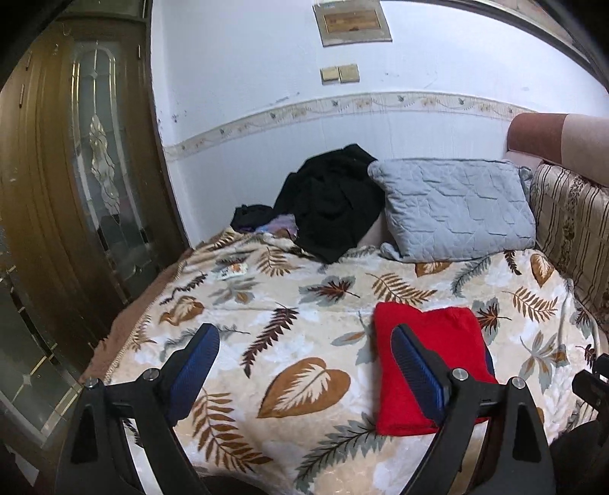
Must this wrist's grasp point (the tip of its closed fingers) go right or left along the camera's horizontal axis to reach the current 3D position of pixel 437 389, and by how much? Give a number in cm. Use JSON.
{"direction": "right", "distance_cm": 4.7}

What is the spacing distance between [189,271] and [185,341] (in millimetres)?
382

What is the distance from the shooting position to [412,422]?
0.23 meters

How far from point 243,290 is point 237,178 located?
0.76 meters

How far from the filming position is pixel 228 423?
290mm

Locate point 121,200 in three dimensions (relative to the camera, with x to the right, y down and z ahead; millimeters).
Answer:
(-907, -303, 874)

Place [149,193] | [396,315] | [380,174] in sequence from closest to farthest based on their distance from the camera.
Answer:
[396,315] < [380,174] < [149,193]

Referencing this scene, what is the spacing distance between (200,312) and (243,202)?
0.80 meters

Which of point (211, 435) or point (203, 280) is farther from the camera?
point (203, 280)

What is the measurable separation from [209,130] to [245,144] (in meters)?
0.25

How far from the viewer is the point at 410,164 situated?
2.145 ft

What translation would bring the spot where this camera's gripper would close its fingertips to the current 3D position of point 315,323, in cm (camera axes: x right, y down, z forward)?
(2.6, 9.9, 36.2)

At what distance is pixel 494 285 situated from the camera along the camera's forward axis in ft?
1.52

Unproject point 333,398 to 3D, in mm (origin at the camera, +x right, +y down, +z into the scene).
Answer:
(49, 217, 321)

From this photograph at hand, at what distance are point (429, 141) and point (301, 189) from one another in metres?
0.63

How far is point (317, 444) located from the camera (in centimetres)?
25.4

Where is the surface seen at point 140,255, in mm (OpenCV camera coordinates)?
(-861, -33, 1017)

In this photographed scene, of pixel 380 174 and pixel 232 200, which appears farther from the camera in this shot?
pixel 232 200

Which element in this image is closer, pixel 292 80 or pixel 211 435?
pixel 211 435

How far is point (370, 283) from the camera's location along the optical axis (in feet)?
1.96

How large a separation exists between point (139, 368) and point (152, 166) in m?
1.12

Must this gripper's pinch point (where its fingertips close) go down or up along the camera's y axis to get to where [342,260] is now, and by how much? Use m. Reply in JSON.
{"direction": "up", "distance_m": 0.039}

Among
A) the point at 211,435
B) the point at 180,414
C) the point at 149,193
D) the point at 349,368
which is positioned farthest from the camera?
the point at 149,193

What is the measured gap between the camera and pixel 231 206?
1.25 metres

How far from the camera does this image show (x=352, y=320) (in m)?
0.49

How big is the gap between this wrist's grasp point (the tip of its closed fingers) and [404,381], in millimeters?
238

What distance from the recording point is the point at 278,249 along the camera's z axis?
798mm
